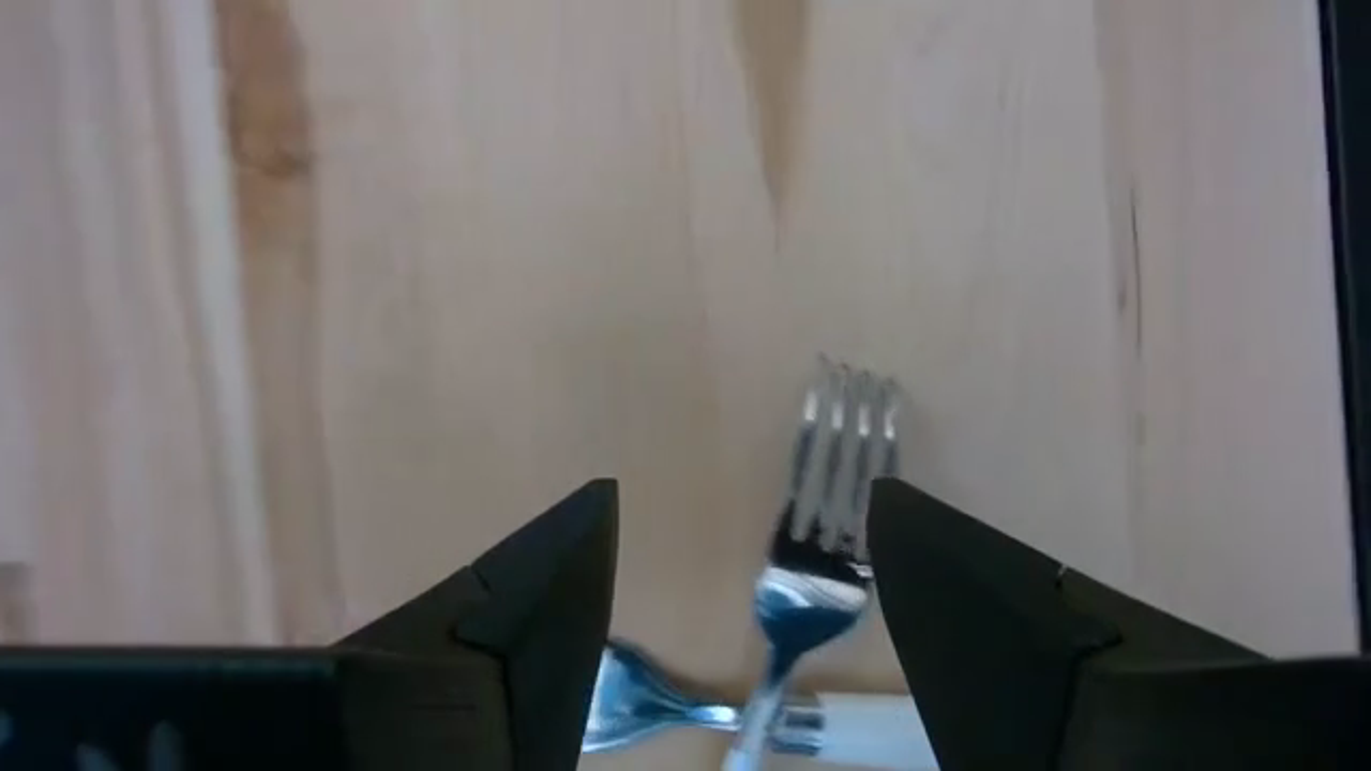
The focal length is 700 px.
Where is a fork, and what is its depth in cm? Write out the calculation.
Location: (810, 592)
Edges: (768, 562), (869, 589)
Span in pixels = sqrt((869 - 768)**2 + (589 - 562)**2) = 105 px
Physical span ~ 1.9 cm
Depth = focal length * physical span / span in pixels = 700 * 1.9 / 105 = 12.7 cm
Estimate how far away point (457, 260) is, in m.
0.131
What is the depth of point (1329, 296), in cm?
14.9
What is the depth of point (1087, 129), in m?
0.143
